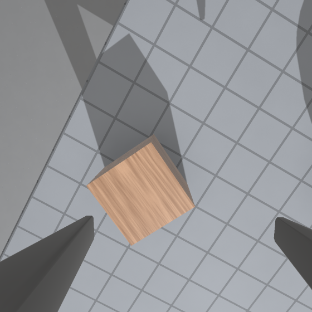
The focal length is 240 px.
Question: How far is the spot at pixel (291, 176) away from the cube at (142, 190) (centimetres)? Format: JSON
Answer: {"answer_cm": 13.7}

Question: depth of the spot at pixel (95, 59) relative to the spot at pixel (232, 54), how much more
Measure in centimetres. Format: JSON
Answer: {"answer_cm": 84.7}

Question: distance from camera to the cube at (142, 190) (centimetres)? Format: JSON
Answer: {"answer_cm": 16.2}

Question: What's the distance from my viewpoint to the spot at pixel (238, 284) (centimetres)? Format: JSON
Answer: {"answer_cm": 23.3}

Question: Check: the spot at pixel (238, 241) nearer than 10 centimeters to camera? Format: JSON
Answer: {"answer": false}

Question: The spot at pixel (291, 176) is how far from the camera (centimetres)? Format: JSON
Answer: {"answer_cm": 21.2}

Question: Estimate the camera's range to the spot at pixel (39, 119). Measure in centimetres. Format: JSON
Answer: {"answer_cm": 109.6}

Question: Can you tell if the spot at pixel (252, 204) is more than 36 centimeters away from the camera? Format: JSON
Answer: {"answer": false}

